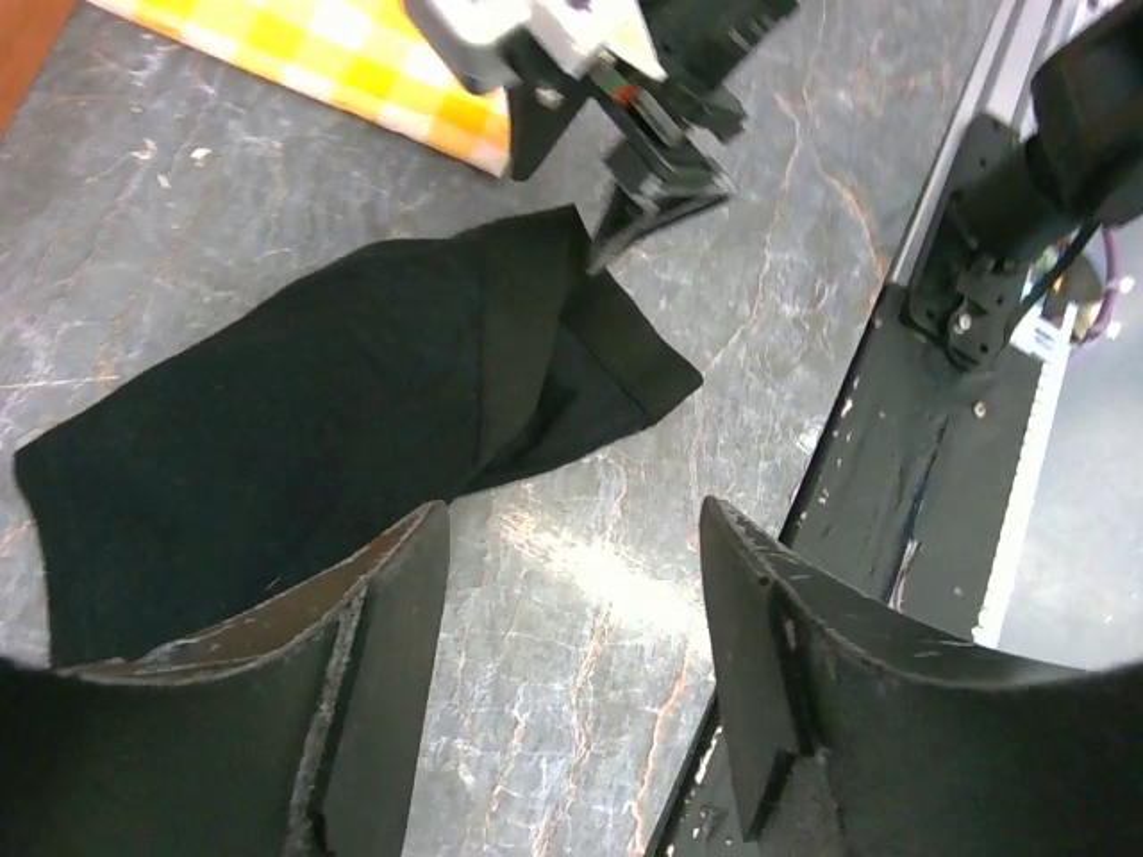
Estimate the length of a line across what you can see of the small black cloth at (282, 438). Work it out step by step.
Physical size ≈ 28.0 cm
Edge pixels: (43, 548), (618, 285)
Apparent size = √((618 - 43)² + (548 - 285)²) = 632 px
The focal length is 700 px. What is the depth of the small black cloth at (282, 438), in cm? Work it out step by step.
Distance from the camera = focal length × physical size / apparent size = 700 × 28.0 / 632 = 31.0 cm
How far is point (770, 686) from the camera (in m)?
0.093
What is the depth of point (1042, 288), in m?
0.435
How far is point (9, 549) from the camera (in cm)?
27.5
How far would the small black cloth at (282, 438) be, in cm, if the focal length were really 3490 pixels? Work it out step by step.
Distance from the camera = focal length × physical size / apparent size = 3490 × 28.0 / 632 = 154.6 cm
